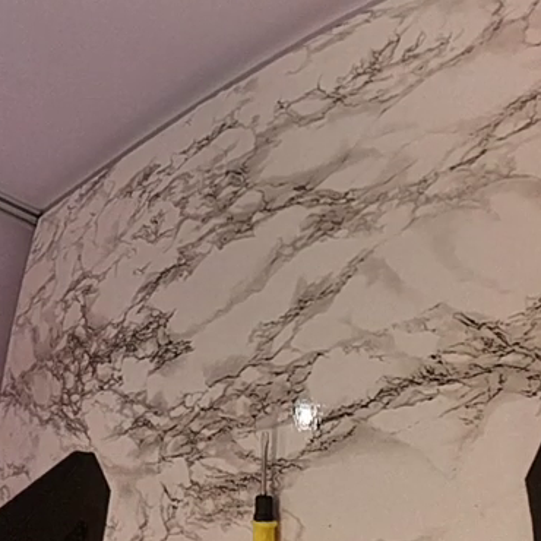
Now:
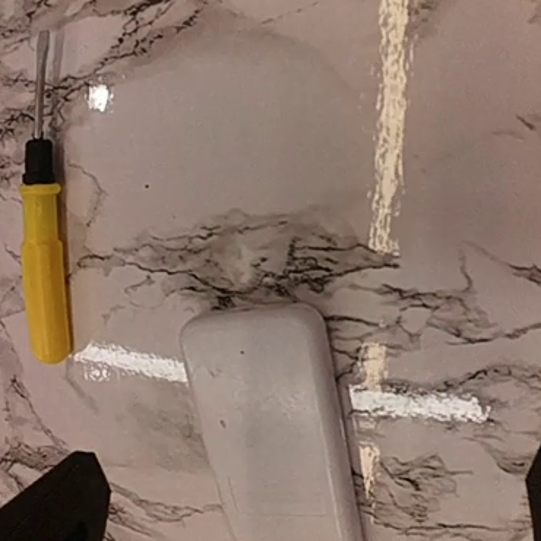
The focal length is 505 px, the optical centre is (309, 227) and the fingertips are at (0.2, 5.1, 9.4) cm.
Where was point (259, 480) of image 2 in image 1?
out of view
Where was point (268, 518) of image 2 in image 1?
out of view
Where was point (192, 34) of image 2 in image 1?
[352, 440]
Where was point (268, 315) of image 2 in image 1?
out of view
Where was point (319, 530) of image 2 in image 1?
out of view
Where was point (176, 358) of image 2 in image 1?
out of view
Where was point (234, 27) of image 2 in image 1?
[375, 437]
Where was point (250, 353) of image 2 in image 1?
out of view
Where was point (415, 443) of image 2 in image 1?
out of view
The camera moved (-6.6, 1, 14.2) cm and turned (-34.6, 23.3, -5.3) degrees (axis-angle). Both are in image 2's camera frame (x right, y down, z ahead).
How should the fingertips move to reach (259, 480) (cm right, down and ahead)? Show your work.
Same point in image 1: out of view, so can't triangulate
Depth ≈ 17.6 cm
Right of the camera ≈ -1.9 cm
Down from the camera ≈ 9.7 cm
Offset = (right, down, depth) - fingertips = (-1.9, 9.7, 17.6) - (0.2, 5.1, 9.4) = (-2.1, 4.6, 8.2) cm
Would closing now pinch that exact spot? no
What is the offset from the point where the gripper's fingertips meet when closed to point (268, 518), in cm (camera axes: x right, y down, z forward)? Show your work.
Same point in image 1: out of view, so can't triangulate
Depth ≈ 17.8 cm
Right of the camera ≈ -1.6 cm
Down from the camera ≈ 11.6 cm
Offset = (right, down, depth) - fingertips = (-1.6, 11.6, 17.8) - (0.2, 5.1, 9.4) = (-1.8, 6.5, 8.4) cm
Would closing now pinch that exact spot? no
